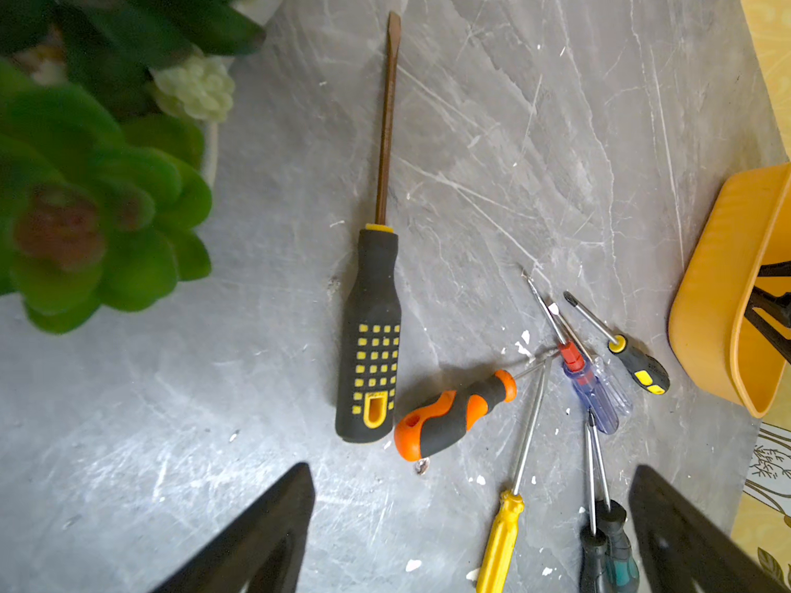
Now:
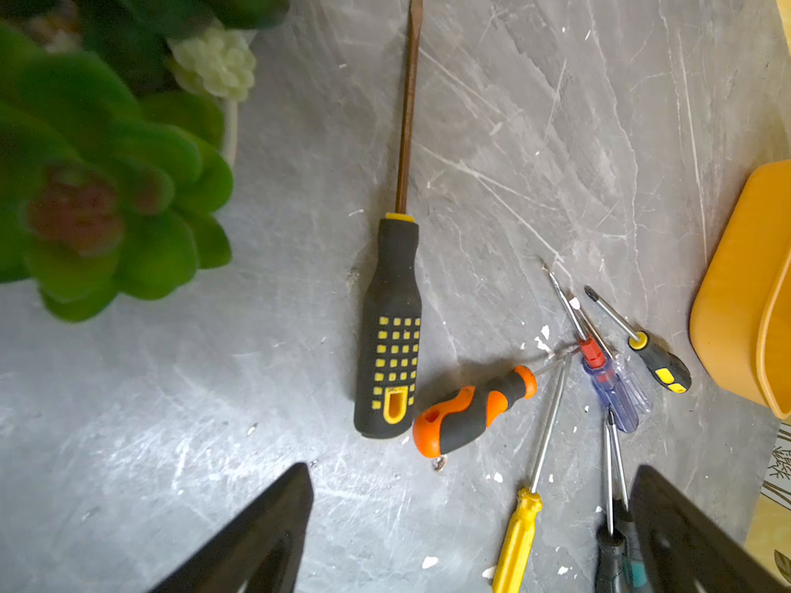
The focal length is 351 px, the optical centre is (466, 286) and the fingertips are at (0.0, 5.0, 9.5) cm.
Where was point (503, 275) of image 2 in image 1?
[483, 282]
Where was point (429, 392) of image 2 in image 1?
[411, 397]
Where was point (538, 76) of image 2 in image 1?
[514, 91]
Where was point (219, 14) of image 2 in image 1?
[199, 42]
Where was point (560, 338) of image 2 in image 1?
[540, 342]
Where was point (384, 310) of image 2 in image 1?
[364, 318]
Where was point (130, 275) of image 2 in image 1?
[113, 288]
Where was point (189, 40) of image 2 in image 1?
[170, 69]
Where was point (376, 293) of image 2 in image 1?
[356, 301]
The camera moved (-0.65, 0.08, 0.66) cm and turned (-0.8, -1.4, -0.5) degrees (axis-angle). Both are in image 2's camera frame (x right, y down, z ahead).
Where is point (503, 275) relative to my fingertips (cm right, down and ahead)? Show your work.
In image 1: (483, 282)
Lens distortion: small
Corrected for the turn = (483, 282) rotated by (0.8, 1.4, 0.5) degrees = (492, 277)
Parallax in x = 492 - 503 = -11 px
Pixels from centre = 492 - 466 = 26 px
Depth = (focal length · move right - pixels from centre · move ahead) / parallax = (351 · (-0.65) - 26 · 0.66) / (-11) = (-228.15 - 17.16) / (-11) = -245.31 / (-11) = 22.3 cm
Right of the camera = (x - centre x) · depth / focal length = (503 - 466) · 22.3 / 351 = 2.4 cm
Down from the camera = (y - centre y) · depth / focal length = (275 - 286) · 22.3 / 351 = -0.7 cm
Offset = (right, down, depth) - fingertips = (2.4, -0.7, 22.3) - (0.0, 5.0, 9.5) = (2.4, -5.7, 12.8) cm
Would the fingertips close on that exact spot? no
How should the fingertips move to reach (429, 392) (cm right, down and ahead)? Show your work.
In image 1: (411, 397)
Lens distortion: small
Corrected for the turn = (411, 397) rotated by (0.8, 1.4, 0.5) degrees = (419, 391)
Parallax in x = 419 - 429 = -10 px
Pixels from centre = 419 - 466 = -47 px
Depth = (focal length · move right - pixels from centre · move ahead) / parallax = (351 · (-0.65) - (-47) · 0.66) / (-10) = (-228.15 - (-31.02)) / (-10) = -197.13 / (-10) = 19.7 cm
Right of the camera ≈ -2.1 cm
Down from the camera ≈ 5.6 cm
Offset = (right, down, depth) - fingertips = (-2.1, 5.6, 19.7) - (0.0, 5.0, 9.5) = (-2.1, 0.6, 10.2) cm
Would the fingertips close on that exact spot? no
